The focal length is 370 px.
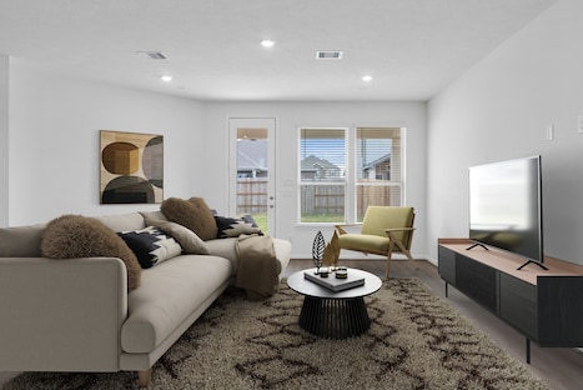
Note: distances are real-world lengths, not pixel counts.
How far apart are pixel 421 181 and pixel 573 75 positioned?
332cm

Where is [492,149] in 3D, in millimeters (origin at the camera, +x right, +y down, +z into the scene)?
(2032, -458, 3591)

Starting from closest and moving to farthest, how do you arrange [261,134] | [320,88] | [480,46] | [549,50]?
[549,50], [480,46], [320,88], [261,134]

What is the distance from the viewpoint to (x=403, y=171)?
5.80 m

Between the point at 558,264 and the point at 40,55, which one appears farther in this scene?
the point at 40,55

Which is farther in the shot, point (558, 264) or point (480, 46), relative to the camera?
point (480, 46)

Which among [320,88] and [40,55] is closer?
[40,55]

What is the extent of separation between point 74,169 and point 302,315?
3873 mm

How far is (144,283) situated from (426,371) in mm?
1751

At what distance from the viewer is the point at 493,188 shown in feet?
9.70

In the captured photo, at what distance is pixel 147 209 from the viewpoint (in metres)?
5.48

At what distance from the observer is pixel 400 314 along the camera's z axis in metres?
2.93

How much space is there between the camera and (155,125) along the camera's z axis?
5.57 meters

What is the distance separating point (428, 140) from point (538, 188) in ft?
11.4

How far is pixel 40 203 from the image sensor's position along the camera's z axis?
4.68 meters

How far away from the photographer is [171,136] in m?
5.71

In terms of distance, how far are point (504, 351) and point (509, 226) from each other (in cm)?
93

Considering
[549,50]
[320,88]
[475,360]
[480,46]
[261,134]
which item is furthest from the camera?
[261,134]

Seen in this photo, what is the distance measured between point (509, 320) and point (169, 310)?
2.09 metres

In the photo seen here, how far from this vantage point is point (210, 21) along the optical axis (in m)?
3.16

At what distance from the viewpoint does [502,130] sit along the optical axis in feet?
11.2

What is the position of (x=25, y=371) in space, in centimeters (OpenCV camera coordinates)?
(-146, 98, 207)

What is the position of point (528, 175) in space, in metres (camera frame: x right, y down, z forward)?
(1.64, -0.13, 2.44)
